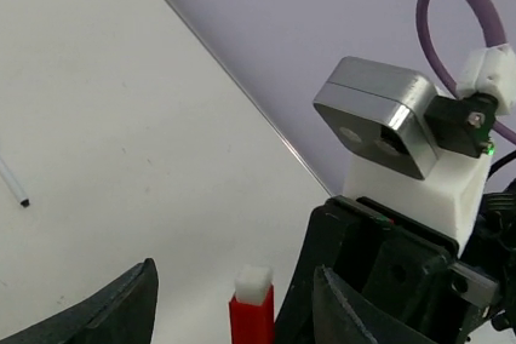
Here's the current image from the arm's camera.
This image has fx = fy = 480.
TCP lateral offset to the red cap ... 0.5 centimeters right
sensor-to-red cap distance ... 15.1 centimeters
